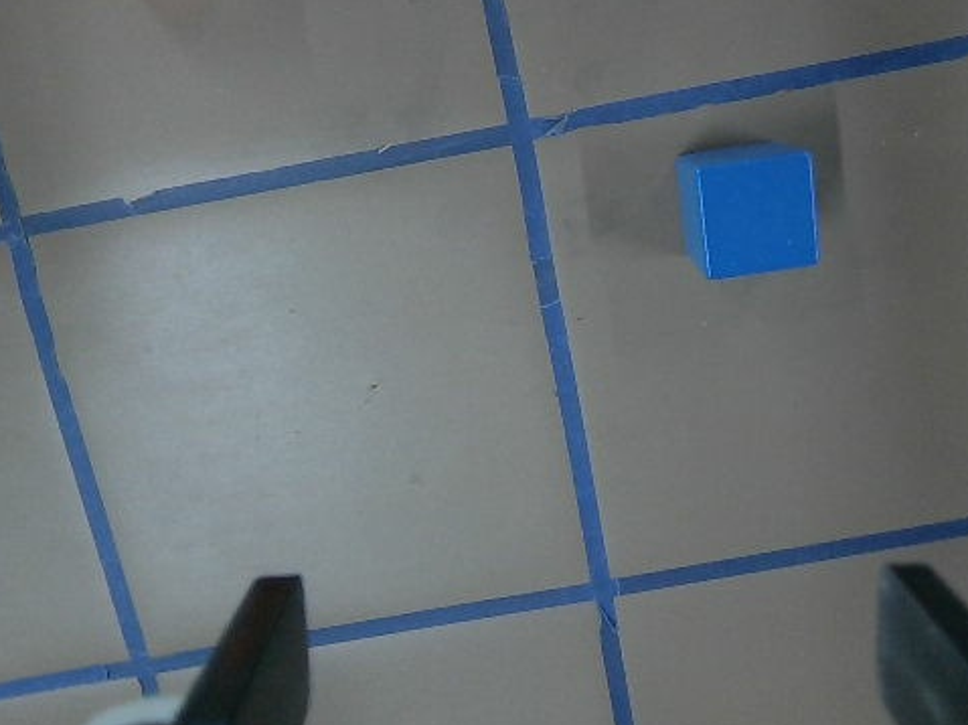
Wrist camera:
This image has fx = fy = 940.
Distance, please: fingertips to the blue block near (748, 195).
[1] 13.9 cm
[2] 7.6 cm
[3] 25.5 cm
3

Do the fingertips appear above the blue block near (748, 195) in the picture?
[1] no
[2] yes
1

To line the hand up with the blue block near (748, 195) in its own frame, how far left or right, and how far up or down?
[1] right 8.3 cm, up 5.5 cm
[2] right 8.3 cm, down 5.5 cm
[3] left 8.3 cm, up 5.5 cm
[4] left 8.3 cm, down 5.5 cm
1

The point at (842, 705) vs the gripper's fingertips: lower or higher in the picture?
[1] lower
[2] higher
1

